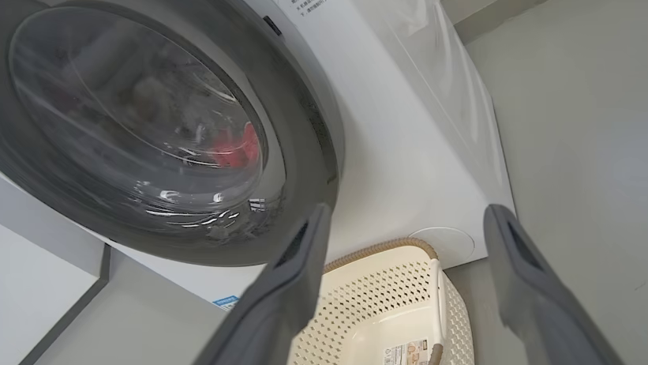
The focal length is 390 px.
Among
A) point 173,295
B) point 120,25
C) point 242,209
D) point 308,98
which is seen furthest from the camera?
point 173,295

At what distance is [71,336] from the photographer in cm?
175.3

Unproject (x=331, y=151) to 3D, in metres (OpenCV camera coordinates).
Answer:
(0.008, -0.032, 0.410)

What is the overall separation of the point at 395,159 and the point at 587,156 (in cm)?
37.4

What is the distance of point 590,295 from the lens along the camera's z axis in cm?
44.7

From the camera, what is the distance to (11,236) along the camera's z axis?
171.0cm

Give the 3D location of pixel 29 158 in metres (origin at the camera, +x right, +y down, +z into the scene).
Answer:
(-0.376, -0.031, 0.560)

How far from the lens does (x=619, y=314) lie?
41.0 centimetres

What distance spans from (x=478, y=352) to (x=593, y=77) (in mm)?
578

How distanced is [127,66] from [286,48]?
0.840 ft

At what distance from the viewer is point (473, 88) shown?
0.68m

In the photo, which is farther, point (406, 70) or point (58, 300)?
point (58, 300)

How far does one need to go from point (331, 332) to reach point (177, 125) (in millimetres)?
411

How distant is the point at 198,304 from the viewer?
1.16m

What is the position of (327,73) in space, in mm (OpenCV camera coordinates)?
(4, -111, 402)

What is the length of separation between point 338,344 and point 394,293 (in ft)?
0.45

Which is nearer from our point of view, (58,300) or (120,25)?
(120,25)

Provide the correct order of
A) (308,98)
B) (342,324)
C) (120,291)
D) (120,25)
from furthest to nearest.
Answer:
1. (120,291)
2. (342,324)
3. (120,25)
4. (308,98)

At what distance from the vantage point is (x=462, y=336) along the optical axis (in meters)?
0.48

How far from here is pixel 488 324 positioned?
0.52 meters

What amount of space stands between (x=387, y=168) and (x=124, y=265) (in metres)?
1.75

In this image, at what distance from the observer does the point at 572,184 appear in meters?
0.57

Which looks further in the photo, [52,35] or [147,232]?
[147,232]
